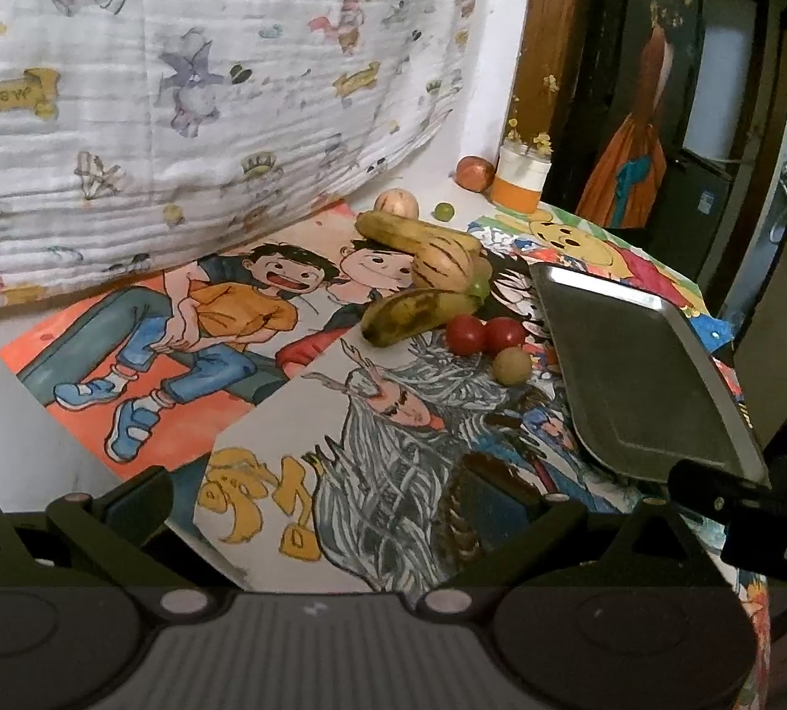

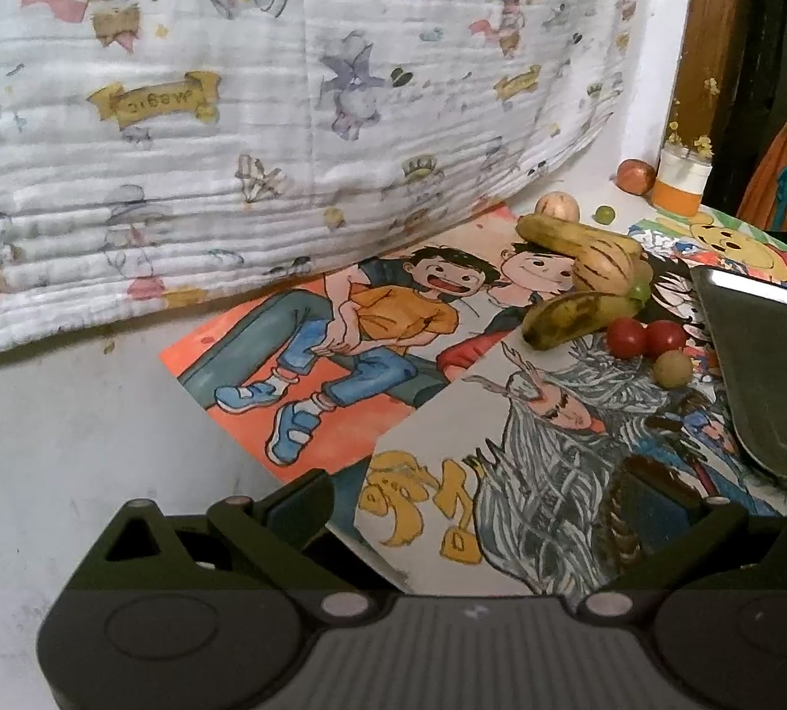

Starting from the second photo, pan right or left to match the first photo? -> Right
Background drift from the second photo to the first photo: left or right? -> Left
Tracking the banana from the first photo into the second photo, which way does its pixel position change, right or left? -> Right
